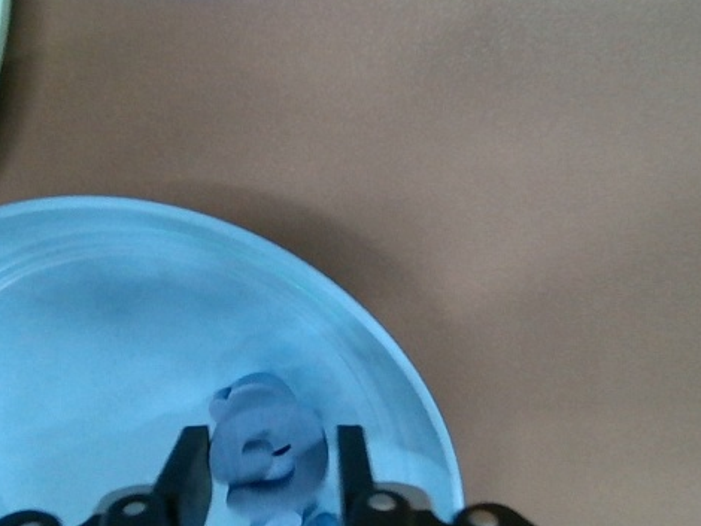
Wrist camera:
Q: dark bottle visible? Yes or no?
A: No.
Q: Is a blue plate visible? Yes or no?
A: Yes.
